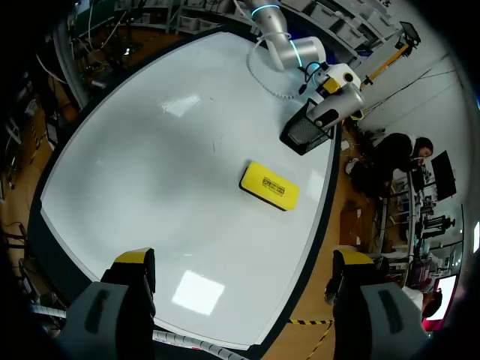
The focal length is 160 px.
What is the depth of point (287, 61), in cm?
33.4
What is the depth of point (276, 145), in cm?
33.5
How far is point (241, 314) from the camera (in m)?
0.217
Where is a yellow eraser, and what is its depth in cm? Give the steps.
Location: (259, 181)
Endpoints: (244, 172), (296, 202)
Size in pixels = √((296 − 244)² + (202 − 172)²) = 60 px
Actual size ≈ 11.1 cm
Distance = focal length × actual size / size in pixels = 160 × 11.1 / 60 = 29.6 cm
